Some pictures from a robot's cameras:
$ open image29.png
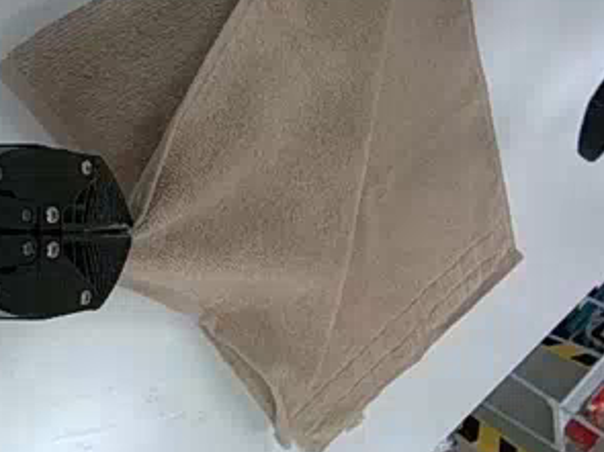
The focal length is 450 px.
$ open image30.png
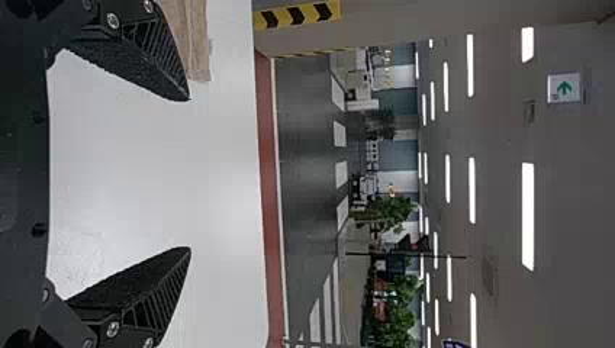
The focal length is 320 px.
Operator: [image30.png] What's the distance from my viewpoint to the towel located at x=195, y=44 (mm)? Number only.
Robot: 437
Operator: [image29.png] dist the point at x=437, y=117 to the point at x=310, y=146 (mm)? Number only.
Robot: 140
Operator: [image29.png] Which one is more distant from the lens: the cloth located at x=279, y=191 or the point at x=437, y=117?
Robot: point at x=437, y=117
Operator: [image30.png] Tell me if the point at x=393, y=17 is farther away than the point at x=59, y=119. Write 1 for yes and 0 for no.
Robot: 1
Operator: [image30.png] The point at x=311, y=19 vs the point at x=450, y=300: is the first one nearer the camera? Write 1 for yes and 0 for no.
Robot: 1
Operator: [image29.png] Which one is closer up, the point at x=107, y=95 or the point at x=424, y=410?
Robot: point at x=107, y=95
